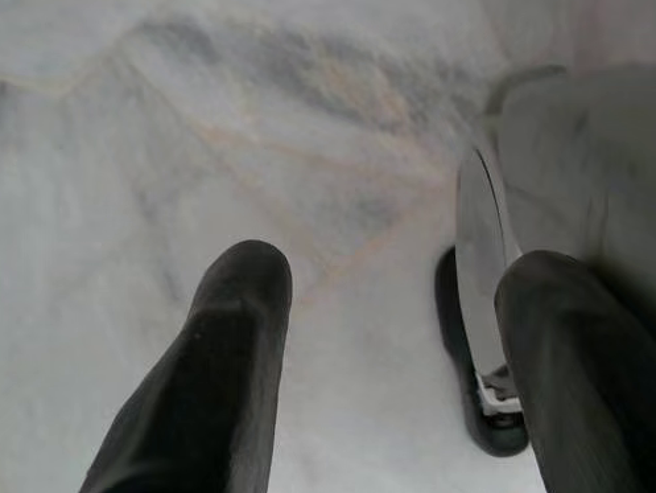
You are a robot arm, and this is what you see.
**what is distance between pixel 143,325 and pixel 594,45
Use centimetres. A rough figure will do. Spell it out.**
fifty-three centimetres

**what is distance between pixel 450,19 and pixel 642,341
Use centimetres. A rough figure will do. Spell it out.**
fifty-two centimetres

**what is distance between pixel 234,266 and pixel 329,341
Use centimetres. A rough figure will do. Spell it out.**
forty-five centimetres

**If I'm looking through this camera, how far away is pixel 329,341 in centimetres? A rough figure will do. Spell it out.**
fifty-three centimetres

